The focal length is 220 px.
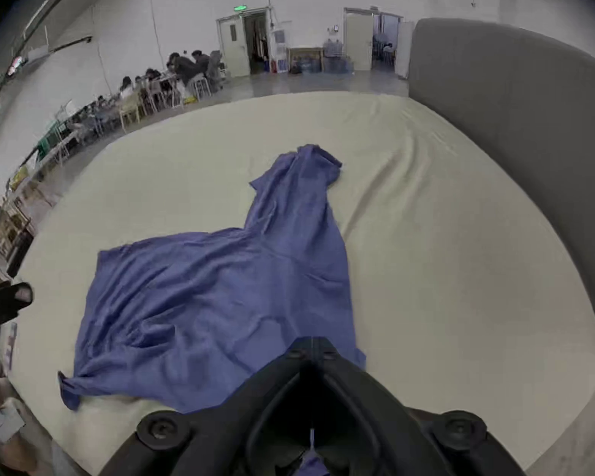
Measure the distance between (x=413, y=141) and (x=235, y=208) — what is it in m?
0.54

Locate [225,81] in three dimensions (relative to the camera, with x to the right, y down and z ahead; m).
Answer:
(-2.087, -4.403, 4.881)

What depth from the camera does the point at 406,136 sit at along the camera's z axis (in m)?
0.57

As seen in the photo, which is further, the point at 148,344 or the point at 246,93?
the point at 246,93

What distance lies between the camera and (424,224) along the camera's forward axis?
33.3 centimetres

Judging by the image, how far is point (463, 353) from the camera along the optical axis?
0.19 metres

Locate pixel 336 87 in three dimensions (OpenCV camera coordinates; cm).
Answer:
(71.8, -296.8, 356.2)

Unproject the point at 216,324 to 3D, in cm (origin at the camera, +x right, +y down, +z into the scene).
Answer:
(-10.4, 10.7, 24.8)

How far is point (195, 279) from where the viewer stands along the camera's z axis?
289 mm

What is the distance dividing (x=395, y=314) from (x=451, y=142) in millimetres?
659

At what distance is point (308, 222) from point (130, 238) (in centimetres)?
38.7

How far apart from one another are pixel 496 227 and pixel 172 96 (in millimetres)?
5684

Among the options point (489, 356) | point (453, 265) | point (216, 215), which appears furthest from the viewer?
point (216, 215)

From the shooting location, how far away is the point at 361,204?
1.227ft

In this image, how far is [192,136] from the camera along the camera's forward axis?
2.329 ft

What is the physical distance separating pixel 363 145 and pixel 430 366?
0.53 metres

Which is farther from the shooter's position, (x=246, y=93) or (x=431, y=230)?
(x=246, y=93)

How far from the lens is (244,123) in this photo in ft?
2.35

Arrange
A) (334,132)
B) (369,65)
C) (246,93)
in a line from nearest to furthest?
(334,132)
(246,93)
(369,65)

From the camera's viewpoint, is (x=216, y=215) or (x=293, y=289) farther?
(x=216, y=215)

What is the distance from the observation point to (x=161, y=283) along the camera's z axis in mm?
288

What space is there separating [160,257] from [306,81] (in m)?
5.17

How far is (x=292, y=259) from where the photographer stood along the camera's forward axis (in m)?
0.29
